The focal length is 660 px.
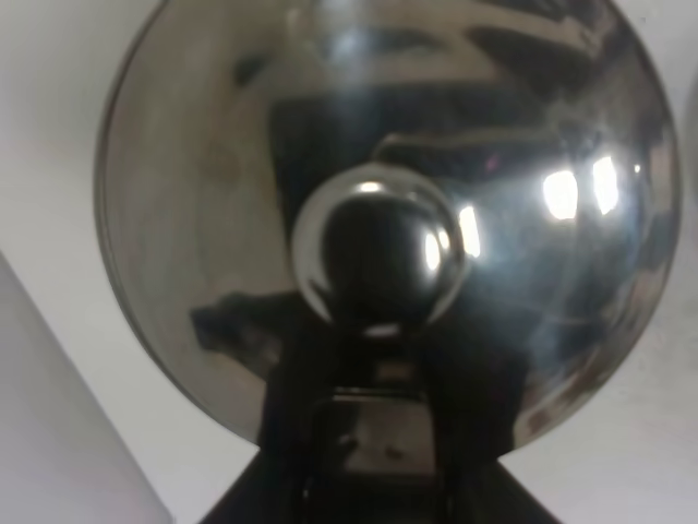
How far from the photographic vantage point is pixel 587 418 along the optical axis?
252mm

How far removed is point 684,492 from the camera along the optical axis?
0.836 feet

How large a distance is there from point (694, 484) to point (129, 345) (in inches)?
10.19

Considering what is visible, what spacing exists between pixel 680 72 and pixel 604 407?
0.125 metres

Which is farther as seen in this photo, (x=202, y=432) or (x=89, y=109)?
(x=202, y=432)

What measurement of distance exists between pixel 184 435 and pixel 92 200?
142mm

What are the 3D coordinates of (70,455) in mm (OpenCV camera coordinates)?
(-159, 112, 384)

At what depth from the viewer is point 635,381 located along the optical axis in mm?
235

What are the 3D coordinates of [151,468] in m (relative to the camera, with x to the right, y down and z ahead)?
(-0.117, 0.123, 0.395)

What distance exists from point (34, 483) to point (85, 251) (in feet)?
0.474

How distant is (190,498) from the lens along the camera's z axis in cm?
39.6

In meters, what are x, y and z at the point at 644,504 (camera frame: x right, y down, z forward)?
(0.117, 0.097, 0.265)

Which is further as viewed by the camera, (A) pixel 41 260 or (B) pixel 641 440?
(A) pixel 41 260

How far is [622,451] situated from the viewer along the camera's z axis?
25.4 cm

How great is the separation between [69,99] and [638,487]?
0.270 m

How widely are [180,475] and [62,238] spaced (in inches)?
6.21

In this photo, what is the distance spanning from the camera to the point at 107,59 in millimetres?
245

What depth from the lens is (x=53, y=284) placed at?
0.333 metres

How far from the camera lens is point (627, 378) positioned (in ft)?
0.773

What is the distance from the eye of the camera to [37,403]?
371 millimetres
